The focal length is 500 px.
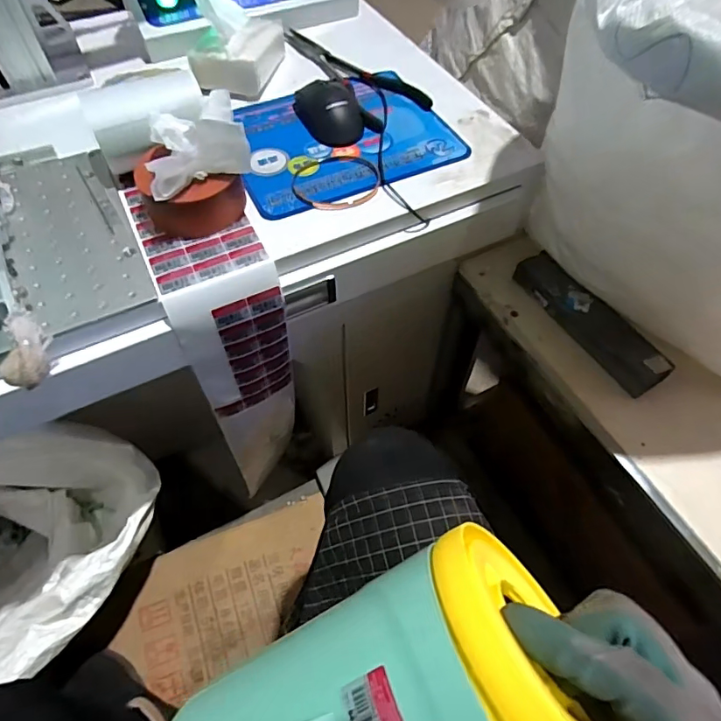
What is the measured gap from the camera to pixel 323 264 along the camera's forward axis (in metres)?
0.511

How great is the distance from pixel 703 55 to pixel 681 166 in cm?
7.5

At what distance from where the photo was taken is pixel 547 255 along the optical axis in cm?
59.5

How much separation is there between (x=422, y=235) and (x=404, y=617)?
15.88 inches

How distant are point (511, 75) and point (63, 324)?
0.775m

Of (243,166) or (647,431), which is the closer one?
(243,166)

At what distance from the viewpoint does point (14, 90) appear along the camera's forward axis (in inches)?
24.35

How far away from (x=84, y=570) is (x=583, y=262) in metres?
0.703

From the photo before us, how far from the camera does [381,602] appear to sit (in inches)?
10.19

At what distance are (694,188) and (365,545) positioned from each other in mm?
375

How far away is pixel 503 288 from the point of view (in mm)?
611

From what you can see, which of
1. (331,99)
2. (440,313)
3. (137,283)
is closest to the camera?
(137,283)

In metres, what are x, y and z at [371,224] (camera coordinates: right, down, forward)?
(0.011, -0.140, 0.512)

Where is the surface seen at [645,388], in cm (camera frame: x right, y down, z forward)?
(29.7, 2.9, 51.9)

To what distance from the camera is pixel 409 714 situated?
0.218 meters

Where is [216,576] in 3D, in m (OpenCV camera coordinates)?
(-0.240, 0.360, 0.831)

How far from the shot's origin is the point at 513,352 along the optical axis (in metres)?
0.619

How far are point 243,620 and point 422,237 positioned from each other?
65.3 centimetres

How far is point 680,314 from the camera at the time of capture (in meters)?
0.455

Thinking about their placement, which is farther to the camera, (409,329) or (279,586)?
(279,586)

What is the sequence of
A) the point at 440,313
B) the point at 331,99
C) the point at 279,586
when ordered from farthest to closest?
the point at 279,586, the point at 440,313, the point at 331,99

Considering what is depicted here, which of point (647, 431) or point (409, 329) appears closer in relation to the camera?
point (647, 431)

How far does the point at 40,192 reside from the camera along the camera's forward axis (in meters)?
0.519
